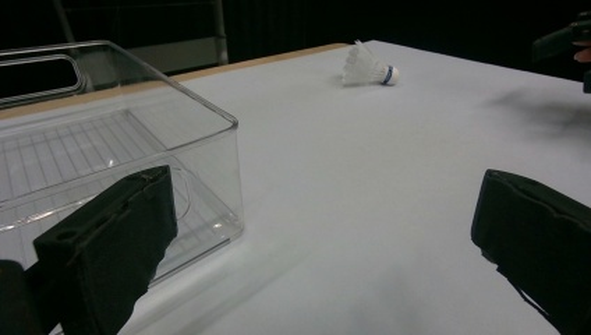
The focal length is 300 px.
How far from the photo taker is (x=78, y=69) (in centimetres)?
30.9

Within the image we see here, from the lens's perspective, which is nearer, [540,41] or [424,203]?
[424,203]

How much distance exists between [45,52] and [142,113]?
11.0 cm

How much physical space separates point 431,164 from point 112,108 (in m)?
0.352

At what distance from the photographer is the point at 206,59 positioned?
71.38 inches

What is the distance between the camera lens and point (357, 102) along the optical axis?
38.5 cm

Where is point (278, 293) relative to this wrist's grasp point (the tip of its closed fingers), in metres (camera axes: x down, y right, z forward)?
(0.061, -0.019, 0.048)

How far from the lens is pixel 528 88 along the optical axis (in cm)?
45.6

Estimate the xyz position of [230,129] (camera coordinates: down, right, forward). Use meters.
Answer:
(-0.019, -0.032, 0.152)

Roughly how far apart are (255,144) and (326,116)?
101 mm

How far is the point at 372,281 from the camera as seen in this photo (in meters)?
0.170

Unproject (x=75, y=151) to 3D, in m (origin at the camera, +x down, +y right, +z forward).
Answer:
(-0.014, -0.199, 0.273)

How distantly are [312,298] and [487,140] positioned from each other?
0.265 meters

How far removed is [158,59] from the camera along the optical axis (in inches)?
67.05

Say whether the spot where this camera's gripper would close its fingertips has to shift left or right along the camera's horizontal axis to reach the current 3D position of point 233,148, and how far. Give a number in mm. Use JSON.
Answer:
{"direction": "left", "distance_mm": 43}

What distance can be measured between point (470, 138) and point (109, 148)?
0.358 m

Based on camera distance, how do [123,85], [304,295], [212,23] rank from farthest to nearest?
[212,23] > [123,85] > [304,295]

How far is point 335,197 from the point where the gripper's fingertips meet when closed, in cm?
11.9

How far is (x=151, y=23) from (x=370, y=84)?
157.5 centimetres

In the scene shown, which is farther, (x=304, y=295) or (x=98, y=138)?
(x=98, y=138)

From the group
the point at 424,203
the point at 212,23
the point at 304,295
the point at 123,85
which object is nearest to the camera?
the point at 304,295

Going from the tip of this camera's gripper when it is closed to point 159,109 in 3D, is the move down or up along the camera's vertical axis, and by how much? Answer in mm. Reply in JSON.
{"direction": "up", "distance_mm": 53}

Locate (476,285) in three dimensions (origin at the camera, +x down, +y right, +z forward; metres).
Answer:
(0.067, 0.103, 0.169)

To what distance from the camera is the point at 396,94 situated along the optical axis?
1.358 feet

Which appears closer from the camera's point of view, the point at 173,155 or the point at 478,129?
the point at 173,155

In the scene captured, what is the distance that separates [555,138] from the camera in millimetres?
321

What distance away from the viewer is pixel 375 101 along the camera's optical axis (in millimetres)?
389
